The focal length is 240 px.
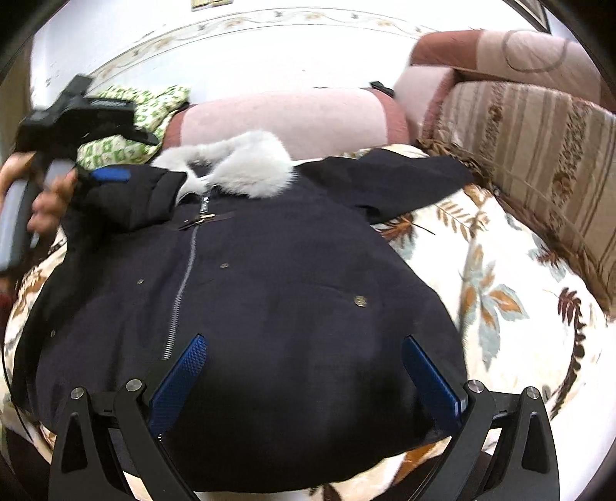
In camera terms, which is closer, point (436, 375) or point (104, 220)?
point (436, 375)

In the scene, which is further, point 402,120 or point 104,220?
point 402,120

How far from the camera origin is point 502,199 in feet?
1.280

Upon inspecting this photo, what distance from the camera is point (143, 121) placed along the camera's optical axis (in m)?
0.455

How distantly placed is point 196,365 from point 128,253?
0.978 feet

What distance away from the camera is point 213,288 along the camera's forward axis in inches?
8.61

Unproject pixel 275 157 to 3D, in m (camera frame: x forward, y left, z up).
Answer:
(0.423, 0.055, 0.209)

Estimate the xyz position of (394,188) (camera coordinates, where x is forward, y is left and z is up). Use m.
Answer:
(0.341, -0.142, 0.122)

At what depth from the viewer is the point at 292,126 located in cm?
59.1

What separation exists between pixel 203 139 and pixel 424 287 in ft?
2.203

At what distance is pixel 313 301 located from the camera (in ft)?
0.593

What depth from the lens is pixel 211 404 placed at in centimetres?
12.3

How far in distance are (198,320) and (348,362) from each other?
0.414ft

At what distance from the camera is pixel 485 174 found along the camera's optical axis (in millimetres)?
446

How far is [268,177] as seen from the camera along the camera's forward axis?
396 millimetres

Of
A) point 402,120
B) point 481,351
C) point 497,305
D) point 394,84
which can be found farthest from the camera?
point 394,84

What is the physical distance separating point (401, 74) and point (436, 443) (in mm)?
1148

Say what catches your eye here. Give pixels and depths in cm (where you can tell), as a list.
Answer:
- sofa [520,308]
- coat [270,293]: 20.1 cm
